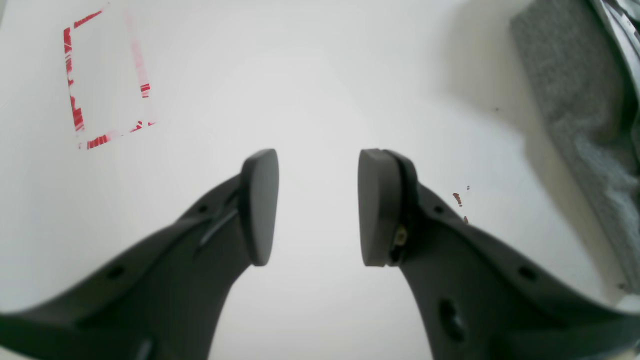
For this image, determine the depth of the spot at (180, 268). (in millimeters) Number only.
65
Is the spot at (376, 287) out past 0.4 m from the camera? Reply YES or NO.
NO
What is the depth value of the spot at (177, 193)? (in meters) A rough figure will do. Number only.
0.24
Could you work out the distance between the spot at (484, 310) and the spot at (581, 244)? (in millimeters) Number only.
185
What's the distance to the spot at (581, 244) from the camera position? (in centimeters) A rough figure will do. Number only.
18
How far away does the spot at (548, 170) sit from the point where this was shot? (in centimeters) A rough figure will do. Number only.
19
